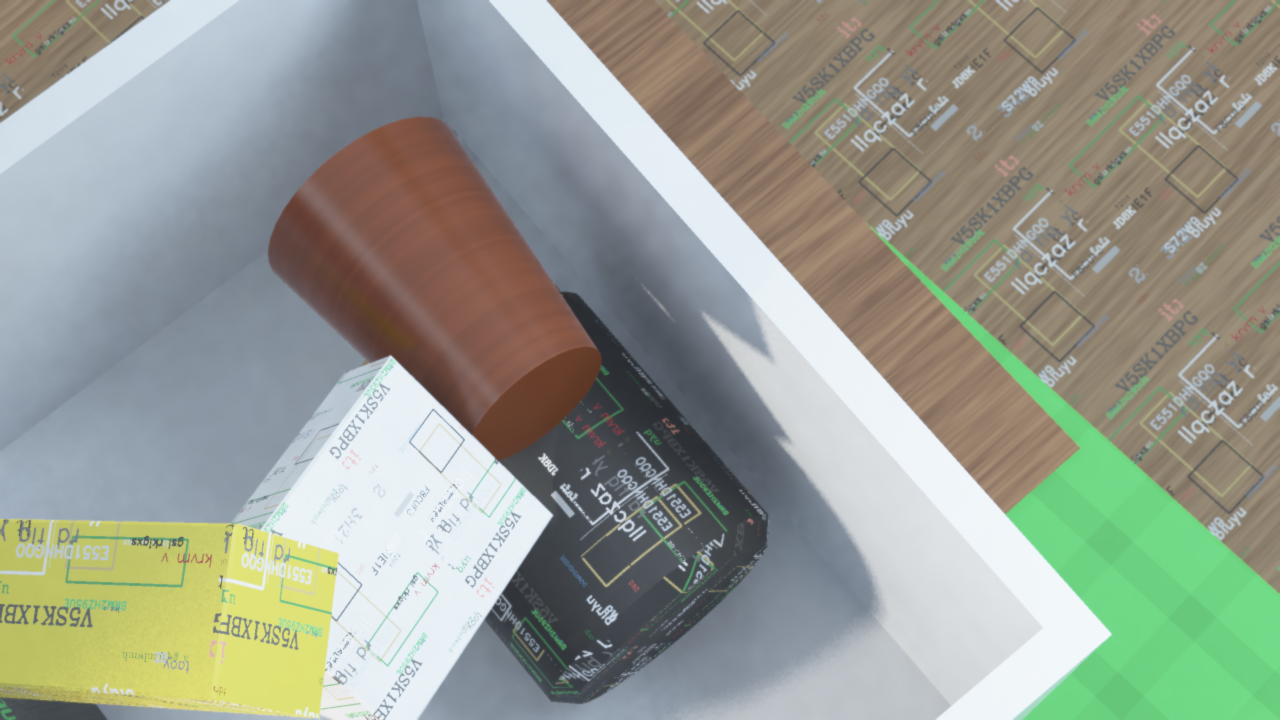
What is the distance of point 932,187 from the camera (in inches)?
68.07

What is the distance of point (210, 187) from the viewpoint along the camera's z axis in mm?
737

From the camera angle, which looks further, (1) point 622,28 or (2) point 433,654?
(1) point 622,28

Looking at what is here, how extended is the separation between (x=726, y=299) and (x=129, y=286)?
0.709 ft

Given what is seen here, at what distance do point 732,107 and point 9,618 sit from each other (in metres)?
0.354

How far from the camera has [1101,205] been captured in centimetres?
172.4

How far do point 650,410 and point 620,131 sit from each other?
10.8cm

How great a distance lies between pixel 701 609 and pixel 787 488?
48 mm

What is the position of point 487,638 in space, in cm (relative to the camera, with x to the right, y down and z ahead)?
(-5.0, 9.2, 76.9)

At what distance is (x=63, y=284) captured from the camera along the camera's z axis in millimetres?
720

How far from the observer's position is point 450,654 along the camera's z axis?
0.630 meters

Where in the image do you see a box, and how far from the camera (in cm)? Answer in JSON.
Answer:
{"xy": [397, 536], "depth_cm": 62.7}

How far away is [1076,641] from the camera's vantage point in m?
0.598

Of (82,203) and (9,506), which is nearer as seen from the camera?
(82,203)

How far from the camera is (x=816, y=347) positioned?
622 millimetres

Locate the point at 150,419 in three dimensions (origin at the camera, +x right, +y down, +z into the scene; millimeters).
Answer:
(-167, 20, 791)

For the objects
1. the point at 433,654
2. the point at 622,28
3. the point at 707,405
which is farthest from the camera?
the point at 622,28

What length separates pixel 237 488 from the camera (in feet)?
2.573
